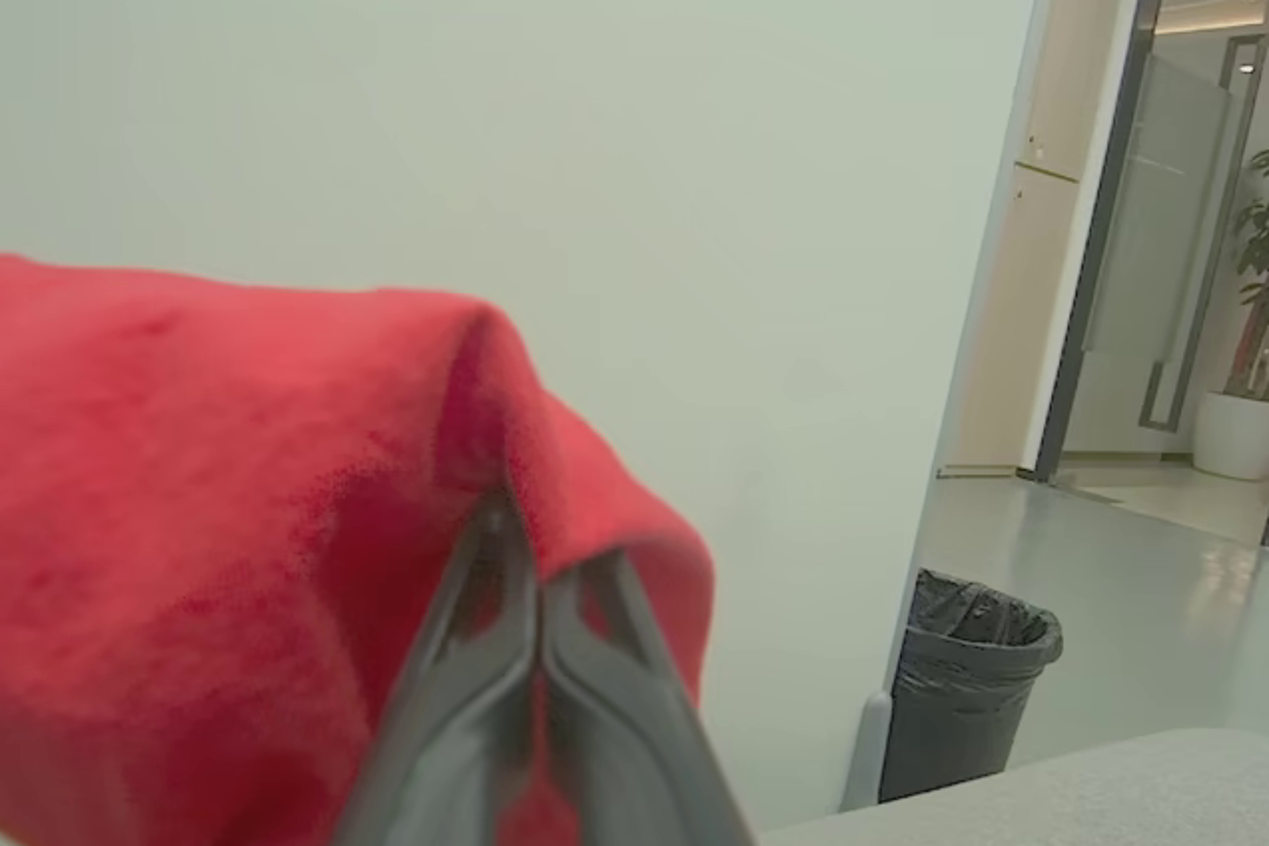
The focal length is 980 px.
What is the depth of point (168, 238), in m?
0.626
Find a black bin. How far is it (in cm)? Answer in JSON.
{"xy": [966, 677], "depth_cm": 110.4}
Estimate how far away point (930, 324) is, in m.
1.015
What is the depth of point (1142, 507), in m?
3.616
